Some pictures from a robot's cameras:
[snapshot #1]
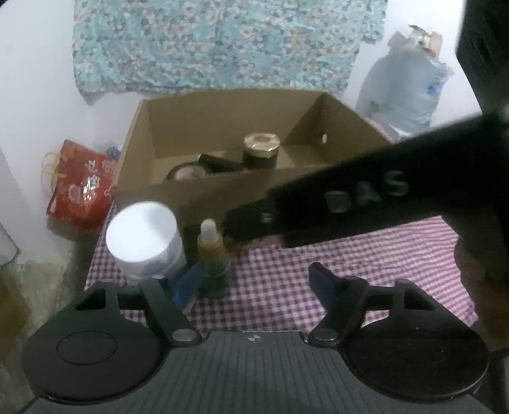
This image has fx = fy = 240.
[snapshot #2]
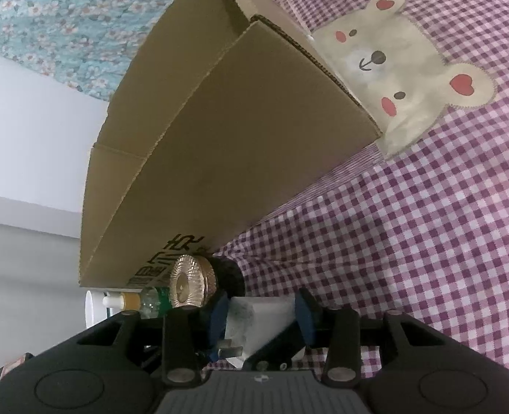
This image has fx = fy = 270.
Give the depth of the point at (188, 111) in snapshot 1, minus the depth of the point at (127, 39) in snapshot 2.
-41.5 cm

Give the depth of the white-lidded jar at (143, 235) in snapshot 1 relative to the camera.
12.5 cm

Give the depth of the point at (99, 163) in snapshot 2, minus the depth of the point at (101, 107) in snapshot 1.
-48.1 cm

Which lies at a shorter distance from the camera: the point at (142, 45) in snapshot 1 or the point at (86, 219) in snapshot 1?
the point at (86, 219) in snapshot 1

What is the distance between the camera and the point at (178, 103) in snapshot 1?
31.0 cm

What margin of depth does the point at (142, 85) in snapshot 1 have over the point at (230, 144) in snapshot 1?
41.6 cm

